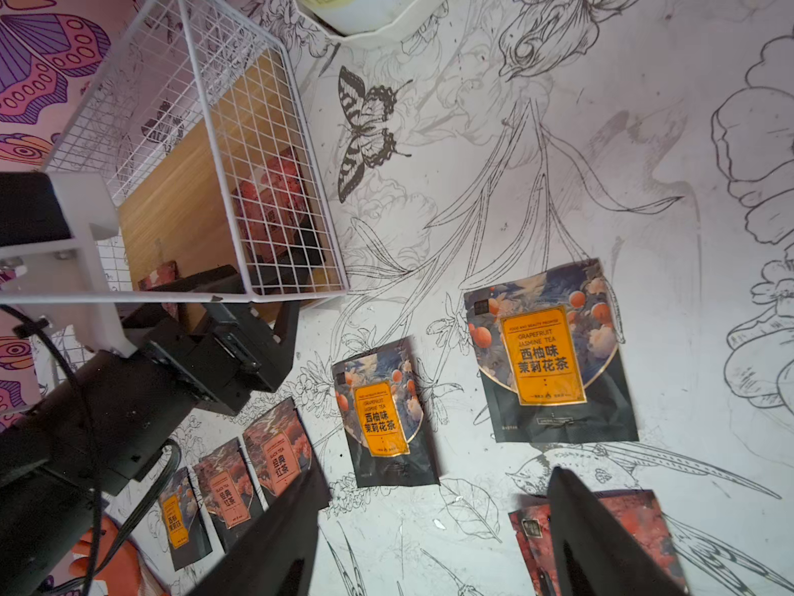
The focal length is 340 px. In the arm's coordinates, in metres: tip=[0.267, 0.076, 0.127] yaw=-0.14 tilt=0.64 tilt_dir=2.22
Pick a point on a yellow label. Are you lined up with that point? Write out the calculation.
Yellow label: pixel (538, 338)
Where the gripper would land if it went straight down: (529, 386)
Offset right in the image ≈ 0.005 m
Offset up in the image ≈ 0.028 m
Image right, in the arm's axes = (cos(yaw), sin(yaw)) = (cos(-0.14), sin(-0.14)) = (0.990, -0.140)
Image up, in the arm's axes = (-sin(yaw), cos(yaw)) = (0.140, 0.990)
Move = offset right · image right + offset up · image up = 0.005 · (0.990, -0.140) + 0.028 · (0.140, 0.990) = (0.009, 0.027) m
New position = tip + move = (0.267, 0.076) + (0.009, 0.027) = (0.276, 0.103) m
Distance to move = √(0.009² + 0.027²) = 0.028 m
Lined up (within 0.02 m)? 0.028 ≥ 0.02, so no
